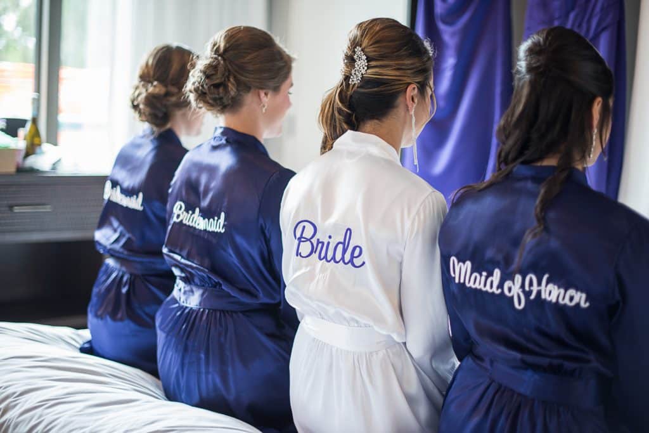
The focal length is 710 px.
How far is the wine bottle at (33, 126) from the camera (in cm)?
308.6
